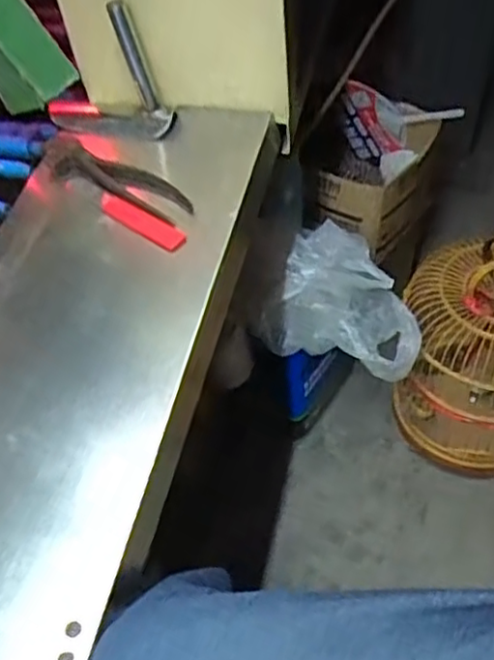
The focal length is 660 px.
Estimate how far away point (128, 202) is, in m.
0.659
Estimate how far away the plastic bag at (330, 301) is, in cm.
99.3
